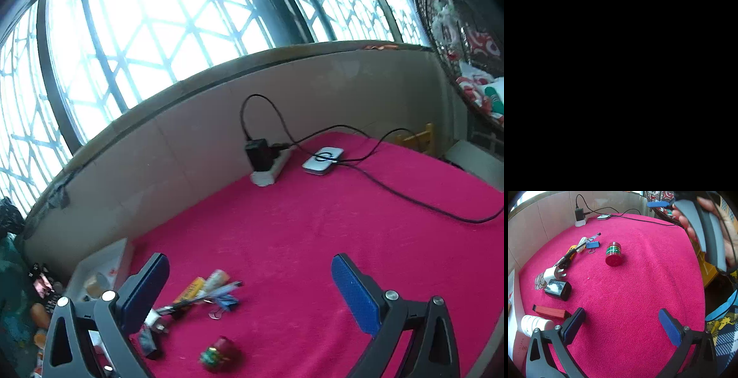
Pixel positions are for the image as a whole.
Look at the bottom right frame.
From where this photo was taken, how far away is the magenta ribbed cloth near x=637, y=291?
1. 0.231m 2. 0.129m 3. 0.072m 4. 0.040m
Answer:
2. 0.129m
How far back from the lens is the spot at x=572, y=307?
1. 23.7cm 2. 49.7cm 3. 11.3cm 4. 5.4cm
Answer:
3. 11.3cm
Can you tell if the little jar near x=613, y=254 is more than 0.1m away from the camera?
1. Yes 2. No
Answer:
1. Yes
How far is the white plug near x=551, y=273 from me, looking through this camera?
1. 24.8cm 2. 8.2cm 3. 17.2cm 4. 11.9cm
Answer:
4. 11.9cm
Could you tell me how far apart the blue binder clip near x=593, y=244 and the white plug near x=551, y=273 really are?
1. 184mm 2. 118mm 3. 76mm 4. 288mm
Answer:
2. 118mm
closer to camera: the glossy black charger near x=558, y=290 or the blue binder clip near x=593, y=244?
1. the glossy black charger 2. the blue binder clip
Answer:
1. the glossy black charger
